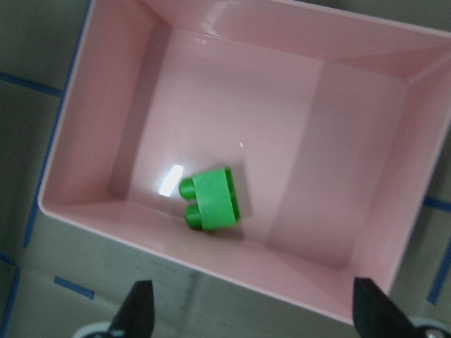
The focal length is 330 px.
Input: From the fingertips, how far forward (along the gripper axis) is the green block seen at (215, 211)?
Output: 19.5 centimeters
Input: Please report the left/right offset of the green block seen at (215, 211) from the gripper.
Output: 2.5 centimeters to the left
